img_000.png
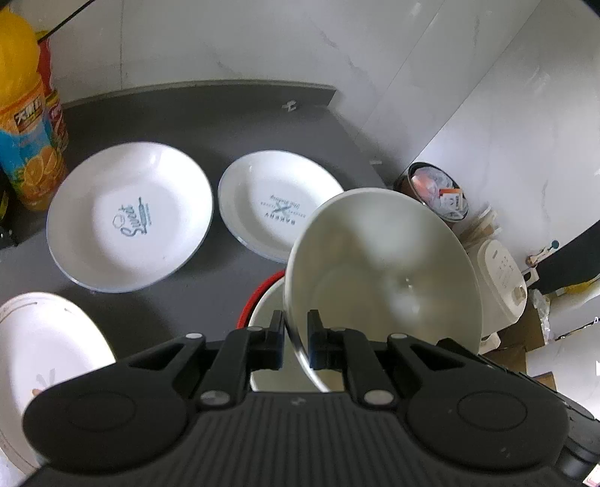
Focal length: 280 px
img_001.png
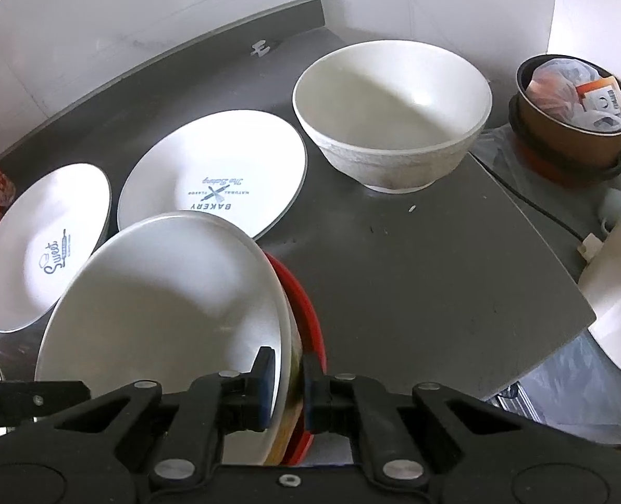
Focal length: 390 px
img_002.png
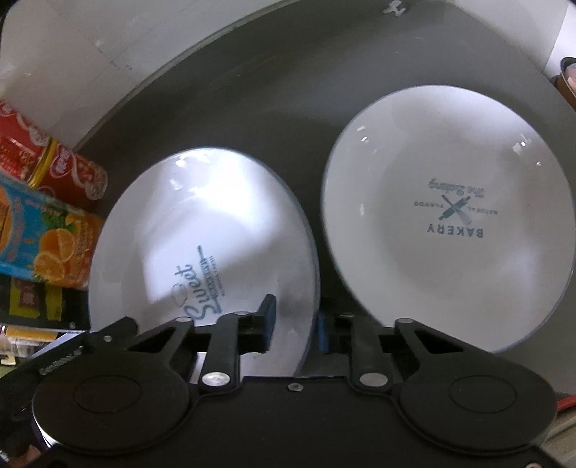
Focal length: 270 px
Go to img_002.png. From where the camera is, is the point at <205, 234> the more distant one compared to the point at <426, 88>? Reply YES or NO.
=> YES
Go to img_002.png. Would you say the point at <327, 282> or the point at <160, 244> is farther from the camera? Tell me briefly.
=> That's the point at <160, 244>.
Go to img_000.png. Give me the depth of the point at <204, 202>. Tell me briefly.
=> 0.309 metres, roughly.
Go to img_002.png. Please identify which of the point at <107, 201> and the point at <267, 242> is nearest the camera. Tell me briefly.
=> Going with the point at <267, 242>.
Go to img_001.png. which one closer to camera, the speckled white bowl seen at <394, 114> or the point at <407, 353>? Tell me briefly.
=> The point at <407, 353>, I think.
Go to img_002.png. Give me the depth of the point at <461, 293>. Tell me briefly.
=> 0.144 metres.
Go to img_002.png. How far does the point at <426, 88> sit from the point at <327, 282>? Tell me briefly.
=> Roughly 0.156 metres in a straight line.
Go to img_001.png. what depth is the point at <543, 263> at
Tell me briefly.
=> 0.258 metres or so.
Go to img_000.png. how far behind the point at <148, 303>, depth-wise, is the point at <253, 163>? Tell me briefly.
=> Approximately 0.106 metres.
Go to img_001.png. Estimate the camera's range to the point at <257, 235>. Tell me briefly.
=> It's 0.304 metres away.
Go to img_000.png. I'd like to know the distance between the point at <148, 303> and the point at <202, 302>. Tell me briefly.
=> I'd say 0.061 metres.
